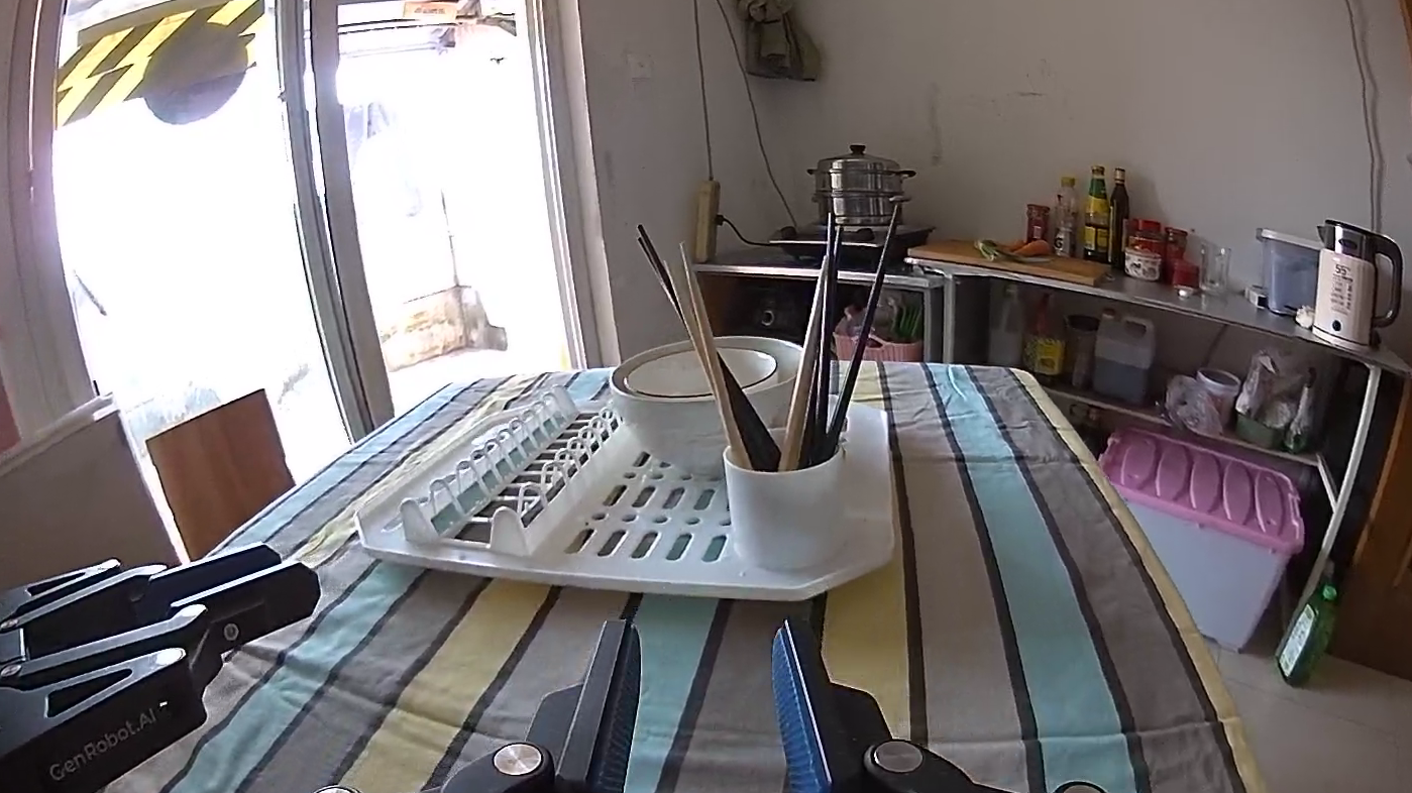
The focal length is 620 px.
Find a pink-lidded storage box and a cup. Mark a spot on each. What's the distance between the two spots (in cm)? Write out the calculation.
Pink-lidded storage box: pixel (1223, 524), depth ≈ 92.3 cm
Cup: pixel (786, 520), depth ≈ 33.0 cm
Gap in the image plane ≈ 101.1 cm
Depth gap = 92.3 - 33.0 = 59.3 cm
Straight-line distance = √(gap in the image plane² + depth gap²) = √(101.1² + 59.3²) = 117.2 cm
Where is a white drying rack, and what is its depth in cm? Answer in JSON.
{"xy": [618, 524], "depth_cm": 41.6}
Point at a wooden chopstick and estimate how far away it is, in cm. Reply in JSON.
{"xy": [731, 429], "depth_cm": 36.0}
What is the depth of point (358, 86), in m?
2.26
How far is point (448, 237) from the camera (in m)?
2.93
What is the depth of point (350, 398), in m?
1.22
